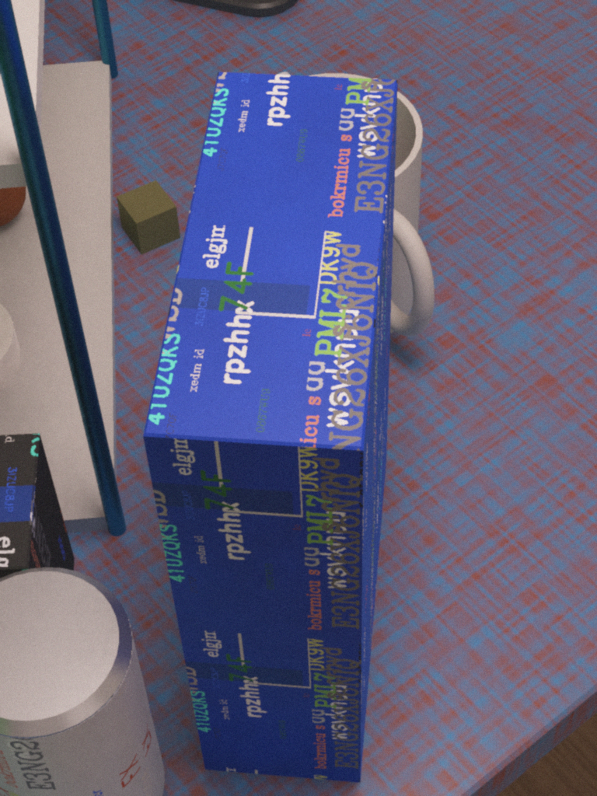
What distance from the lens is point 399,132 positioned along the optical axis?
2.357 ft

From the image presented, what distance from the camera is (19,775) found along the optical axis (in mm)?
524

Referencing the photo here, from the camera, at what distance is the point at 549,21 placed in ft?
2.969

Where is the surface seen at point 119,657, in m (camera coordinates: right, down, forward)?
(-0.061, 0.089, 0.512)

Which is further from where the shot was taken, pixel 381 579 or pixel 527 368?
pixel 527 368

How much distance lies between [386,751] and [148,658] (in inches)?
4.36

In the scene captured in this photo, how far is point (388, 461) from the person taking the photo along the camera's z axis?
2.321ft

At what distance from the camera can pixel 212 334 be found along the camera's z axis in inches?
17.89

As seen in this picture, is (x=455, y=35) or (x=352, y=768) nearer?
(x=352, y=768)

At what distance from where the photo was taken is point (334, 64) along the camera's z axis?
886 millimetres

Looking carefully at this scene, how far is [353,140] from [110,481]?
0.217m

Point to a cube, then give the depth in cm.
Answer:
(148, 217), 77.9 cm

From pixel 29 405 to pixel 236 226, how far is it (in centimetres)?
26.9

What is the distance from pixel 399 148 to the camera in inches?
28.60

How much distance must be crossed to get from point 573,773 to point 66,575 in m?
1.173

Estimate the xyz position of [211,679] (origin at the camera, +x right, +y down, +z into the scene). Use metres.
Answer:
(-0.032, 0.104, 0.549)

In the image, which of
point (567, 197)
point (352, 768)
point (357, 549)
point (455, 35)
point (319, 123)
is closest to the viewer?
point (357, 549)

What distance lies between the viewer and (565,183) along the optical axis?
0.819m
